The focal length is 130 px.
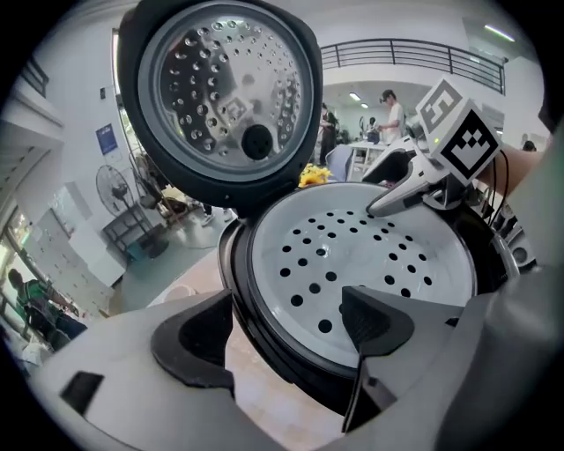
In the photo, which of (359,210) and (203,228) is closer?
(359,210)

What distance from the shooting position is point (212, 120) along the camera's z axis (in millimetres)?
102

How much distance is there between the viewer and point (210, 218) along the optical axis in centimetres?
205.5

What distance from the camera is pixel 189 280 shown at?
30.9 cm

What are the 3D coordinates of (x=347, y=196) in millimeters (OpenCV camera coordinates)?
(99, -44, 203)

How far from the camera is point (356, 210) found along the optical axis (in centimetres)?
20.4

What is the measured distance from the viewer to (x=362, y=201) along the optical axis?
7.80 inches

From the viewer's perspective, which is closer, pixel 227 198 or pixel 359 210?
pixel 227 198

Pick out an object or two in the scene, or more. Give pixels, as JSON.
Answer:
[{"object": "steamer tray", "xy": [370, 255]}]

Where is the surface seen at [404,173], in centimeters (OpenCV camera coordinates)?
(18.7, -8.2, 16.3)

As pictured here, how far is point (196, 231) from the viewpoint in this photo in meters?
1.812

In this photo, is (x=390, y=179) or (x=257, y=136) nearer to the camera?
(x=257, y=136)

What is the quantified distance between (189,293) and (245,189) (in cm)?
24.6

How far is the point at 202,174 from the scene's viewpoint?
0.376 feet

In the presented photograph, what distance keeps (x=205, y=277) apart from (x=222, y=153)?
1.078ft

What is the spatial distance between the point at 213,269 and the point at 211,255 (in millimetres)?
59

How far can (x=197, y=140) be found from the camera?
0.102 meters

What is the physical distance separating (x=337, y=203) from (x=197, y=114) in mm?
215
